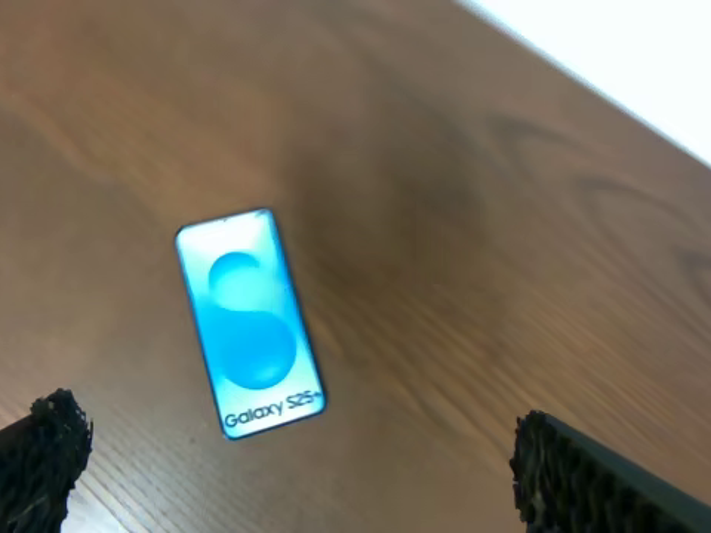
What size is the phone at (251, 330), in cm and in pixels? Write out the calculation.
Physical size ≈ 15.6 cm
Opposite edges: (222, 218), (277, 425)
Apparent size = √((277 − 222)² + (425 − 218)²) = 214 px
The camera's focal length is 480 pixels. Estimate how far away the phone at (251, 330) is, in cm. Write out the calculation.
Depth = focal length × physical size ÷ apparent size = 480 × 15.6 ÷ 214 = 35.0 cm
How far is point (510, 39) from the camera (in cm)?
44.8
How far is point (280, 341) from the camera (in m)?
0.345
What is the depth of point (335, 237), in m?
0.378
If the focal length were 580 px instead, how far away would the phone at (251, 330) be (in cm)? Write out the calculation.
Depth = focal length × physical size ÷ apparent size = 580 × 15.6 ÷ 214 = 42.3 cm
